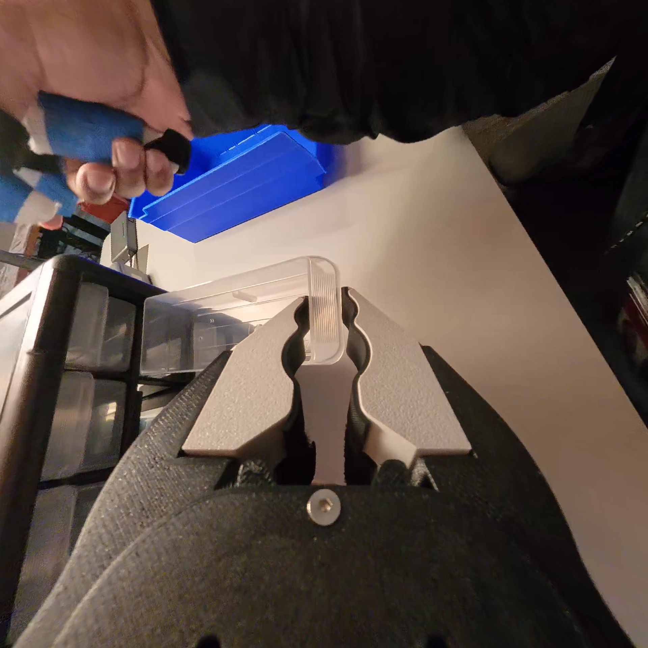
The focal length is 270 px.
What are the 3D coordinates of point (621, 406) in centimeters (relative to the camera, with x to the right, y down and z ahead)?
(20.6, 5.7, 18.8)

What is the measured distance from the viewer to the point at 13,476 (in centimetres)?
12.3

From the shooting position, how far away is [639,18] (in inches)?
7.28

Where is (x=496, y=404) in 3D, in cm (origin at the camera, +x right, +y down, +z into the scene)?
(14.1, 6.5, 22.1)

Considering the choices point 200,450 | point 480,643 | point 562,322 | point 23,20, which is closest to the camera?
point 480,643

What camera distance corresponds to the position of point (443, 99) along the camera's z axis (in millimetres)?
214

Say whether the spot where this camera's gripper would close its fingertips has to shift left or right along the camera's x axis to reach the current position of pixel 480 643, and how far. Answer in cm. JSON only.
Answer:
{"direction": "right", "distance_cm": 2.1}

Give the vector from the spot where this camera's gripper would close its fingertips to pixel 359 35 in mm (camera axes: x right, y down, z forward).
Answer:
(23, -171, 24)

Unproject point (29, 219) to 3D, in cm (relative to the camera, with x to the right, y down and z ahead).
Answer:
(-16.6, -5.9, 15.3)

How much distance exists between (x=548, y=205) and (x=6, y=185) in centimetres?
46.7

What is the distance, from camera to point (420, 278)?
27.9 cm

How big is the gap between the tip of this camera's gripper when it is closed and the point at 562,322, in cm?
19.9

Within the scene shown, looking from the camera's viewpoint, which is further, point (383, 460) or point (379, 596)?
point (383, 460)

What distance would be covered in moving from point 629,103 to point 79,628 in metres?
0.442

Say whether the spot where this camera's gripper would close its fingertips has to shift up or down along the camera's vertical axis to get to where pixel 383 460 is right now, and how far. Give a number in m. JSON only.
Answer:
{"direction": "down", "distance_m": 0.051}

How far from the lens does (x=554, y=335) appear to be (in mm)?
215

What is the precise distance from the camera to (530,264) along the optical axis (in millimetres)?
236

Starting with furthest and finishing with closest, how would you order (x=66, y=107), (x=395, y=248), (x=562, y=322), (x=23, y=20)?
(x=395, y=248) > (x=562, y=322) > (x=66, y=107) > (x=23, y=20)

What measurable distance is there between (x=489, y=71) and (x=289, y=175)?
222 mm

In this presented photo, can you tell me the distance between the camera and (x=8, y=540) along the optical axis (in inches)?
4.59

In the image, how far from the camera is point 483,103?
0.223 metres

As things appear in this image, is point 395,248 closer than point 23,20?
No

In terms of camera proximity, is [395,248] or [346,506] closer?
[346,506]

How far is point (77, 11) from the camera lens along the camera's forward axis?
0.135 metres

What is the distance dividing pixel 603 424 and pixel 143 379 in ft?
1.074

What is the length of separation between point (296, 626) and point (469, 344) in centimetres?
24.5

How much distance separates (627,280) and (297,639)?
368mm
